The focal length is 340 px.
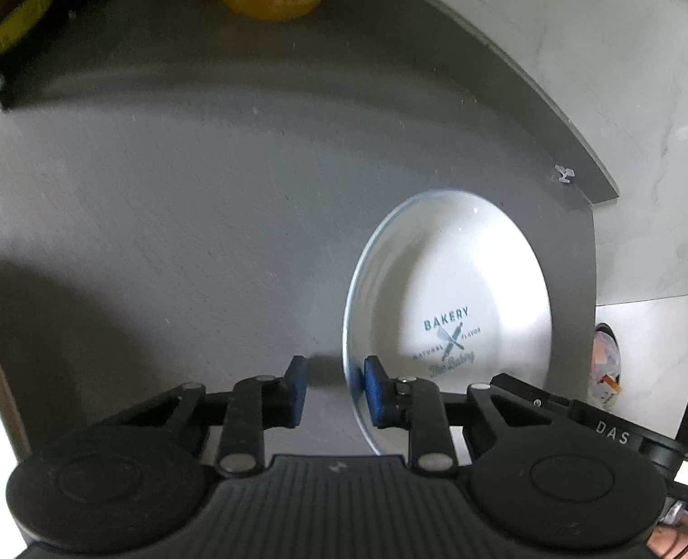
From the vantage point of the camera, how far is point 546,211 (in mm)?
301

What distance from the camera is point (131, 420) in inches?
2.78

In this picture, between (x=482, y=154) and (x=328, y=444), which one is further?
(x=482, y=154)

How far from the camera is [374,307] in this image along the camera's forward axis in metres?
0.179

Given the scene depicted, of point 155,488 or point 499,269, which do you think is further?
point 499,269

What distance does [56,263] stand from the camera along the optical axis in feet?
0.390

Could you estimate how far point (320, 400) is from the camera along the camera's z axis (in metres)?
0.172

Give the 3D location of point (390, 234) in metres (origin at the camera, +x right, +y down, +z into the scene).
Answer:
(0.024, -0.023, 0.174)

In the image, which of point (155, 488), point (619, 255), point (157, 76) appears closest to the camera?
point (155, 488)

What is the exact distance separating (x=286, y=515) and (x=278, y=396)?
5.6cm

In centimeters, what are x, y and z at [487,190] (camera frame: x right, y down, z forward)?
(11.9, -7.4, 25.6)

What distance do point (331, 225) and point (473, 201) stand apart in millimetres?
88

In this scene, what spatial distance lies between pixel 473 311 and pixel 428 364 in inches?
1.90

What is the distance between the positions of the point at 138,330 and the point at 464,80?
13.01 inches

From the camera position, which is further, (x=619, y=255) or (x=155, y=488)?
(x=619, y=255)

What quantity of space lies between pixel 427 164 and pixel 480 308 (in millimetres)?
107

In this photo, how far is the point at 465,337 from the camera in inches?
8.02

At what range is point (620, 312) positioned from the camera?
0.681 meters

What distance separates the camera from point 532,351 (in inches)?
8.16

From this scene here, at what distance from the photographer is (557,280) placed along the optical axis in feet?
0.972

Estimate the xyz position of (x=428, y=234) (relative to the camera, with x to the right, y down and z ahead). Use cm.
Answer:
(5.0, -2.7, 19.3)

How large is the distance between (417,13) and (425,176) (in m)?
0.150

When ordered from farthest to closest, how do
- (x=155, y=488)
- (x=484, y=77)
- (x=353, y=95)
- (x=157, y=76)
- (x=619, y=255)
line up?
(x=619, y=255)
(x=484, y=77)
(x=353, y=95)
(x=157, y=76)
(x=155, y=488)
